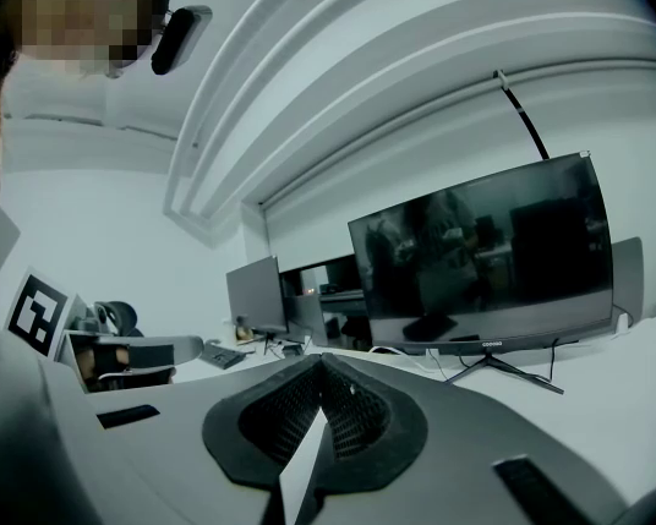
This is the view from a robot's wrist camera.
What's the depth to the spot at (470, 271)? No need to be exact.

34 centimeters

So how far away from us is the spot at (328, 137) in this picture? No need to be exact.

87 centimeters

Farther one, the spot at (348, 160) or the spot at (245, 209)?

the spot at (245, 209)

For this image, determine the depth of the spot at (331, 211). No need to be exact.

106 centimeters

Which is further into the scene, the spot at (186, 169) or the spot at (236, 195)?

the spot at (186, 169)

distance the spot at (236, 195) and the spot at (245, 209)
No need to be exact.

16 centimeters

